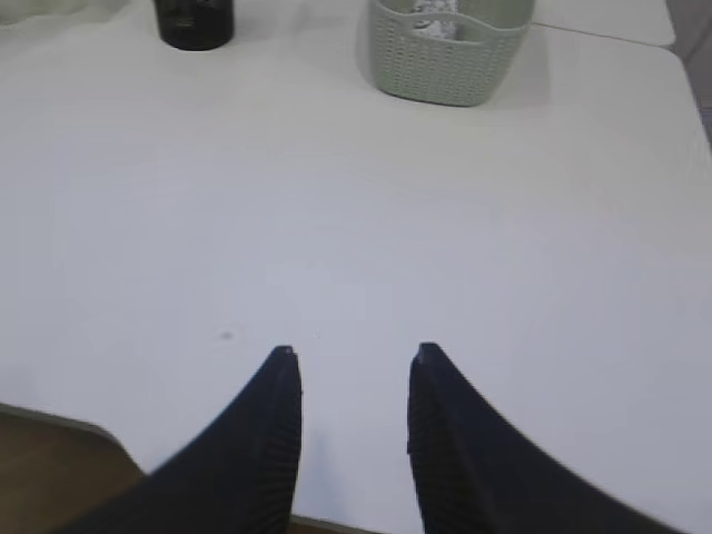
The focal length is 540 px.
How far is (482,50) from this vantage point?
0.488 m

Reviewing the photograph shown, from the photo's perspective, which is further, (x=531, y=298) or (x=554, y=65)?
(x=554, y=65)

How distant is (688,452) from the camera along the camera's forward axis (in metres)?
0.346

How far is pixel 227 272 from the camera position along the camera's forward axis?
40.2 cm

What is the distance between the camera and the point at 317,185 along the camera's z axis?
1.527 feet

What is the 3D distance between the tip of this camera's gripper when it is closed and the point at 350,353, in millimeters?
253

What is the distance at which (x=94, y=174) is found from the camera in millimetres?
452

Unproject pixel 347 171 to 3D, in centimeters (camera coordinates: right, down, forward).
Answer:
(-0.9, -6.5, 47.9)

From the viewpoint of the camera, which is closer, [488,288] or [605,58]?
[488,288]

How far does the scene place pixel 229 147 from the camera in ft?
1.594

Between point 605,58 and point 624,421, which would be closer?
point 624,421

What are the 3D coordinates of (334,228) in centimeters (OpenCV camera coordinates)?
(-1.9, -1.4, 43.6)

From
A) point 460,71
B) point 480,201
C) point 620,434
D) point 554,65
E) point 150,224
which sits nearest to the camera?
point 620,434

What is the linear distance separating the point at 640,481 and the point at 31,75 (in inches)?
23.70

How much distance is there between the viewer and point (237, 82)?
0.545 metres

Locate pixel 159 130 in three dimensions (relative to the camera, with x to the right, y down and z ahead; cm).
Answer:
(-17.7, -10.3, 49.2)

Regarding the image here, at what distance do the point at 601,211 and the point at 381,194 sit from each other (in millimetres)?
191

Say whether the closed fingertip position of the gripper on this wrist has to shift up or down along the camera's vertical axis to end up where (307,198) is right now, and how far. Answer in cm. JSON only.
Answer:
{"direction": "up", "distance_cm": 6.5}

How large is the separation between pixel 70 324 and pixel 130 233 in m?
0.082

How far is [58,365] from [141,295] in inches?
2.61

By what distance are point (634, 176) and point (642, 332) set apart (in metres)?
0.172

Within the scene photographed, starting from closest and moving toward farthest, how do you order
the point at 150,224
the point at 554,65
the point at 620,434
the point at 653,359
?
the point at 620,434, the point at 653,359, the point at 150,224, the point at 554,65

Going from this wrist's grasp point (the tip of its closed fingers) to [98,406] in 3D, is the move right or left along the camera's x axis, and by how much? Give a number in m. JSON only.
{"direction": "left", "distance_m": 0.156}

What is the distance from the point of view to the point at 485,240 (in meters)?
0.441

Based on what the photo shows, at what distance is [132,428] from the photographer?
0.327 meters

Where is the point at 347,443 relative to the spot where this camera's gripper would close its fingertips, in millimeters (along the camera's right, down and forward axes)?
(-5, 94, 211)

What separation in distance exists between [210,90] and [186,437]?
0.339 metres
